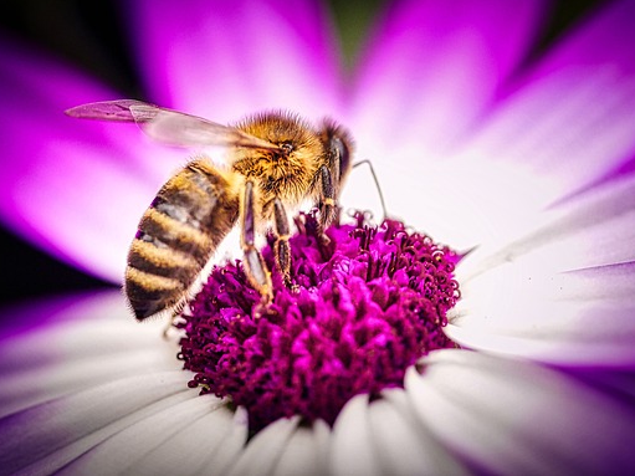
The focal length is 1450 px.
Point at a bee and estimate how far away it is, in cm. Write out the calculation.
Location: (225, 196)
Endpoints: (128, 254), (347, 132)
Apparent size = √((347 - 128)² + (254 - 132)²) = 251 px
Physical size ≈ 1.2 cm
Distance from the camera = focal length · physical size / apparent size = 1450 · 1.2 / 251 = 6.9 cm
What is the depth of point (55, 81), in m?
0.085
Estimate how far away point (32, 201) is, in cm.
8.3
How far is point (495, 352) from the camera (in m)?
0.066
